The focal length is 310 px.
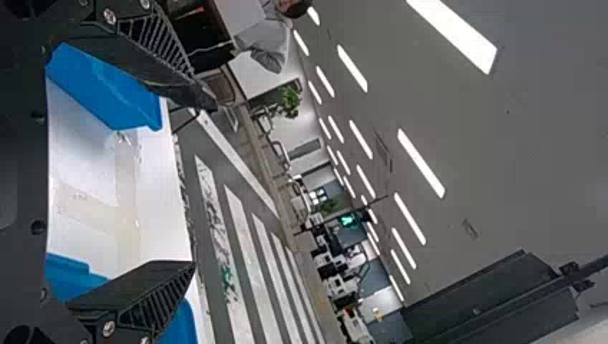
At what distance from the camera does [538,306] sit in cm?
136.5

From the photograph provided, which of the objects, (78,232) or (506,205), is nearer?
(78,232)

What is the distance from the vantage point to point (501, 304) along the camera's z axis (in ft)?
4.442

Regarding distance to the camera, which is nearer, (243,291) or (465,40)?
(465,40)

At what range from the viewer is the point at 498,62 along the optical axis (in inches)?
95.57

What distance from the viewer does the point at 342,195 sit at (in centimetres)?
790.7

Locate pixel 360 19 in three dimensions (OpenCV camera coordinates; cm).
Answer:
(75.8, -222.0, 454.4)

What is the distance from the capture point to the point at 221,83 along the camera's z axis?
2.663 metres

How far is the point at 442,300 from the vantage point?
149.2 cm

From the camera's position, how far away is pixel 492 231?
11.664ft

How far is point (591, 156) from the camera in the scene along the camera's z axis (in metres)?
2.000

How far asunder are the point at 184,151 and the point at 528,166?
10.323 feet

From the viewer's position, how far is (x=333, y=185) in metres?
7.940

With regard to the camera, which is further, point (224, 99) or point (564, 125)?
point (224, 99)

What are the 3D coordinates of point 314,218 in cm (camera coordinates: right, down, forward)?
(14.7, 120.6, 782.7)

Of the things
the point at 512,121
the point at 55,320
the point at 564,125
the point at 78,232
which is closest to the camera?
the point at 55,320

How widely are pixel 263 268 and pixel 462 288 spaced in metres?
2.859

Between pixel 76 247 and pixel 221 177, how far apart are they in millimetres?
3793

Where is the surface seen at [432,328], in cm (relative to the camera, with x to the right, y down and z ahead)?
(56.1, 72.2, 140.6)

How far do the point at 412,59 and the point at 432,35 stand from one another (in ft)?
1.838

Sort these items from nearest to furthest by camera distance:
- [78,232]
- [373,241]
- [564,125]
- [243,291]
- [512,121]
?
[78,232]
[564,125]
[512,121]
[243,291]
[373,241]

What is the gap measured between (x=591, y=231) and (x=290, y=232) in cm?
539.6

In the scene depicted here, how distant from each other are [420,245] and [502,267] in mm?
5227
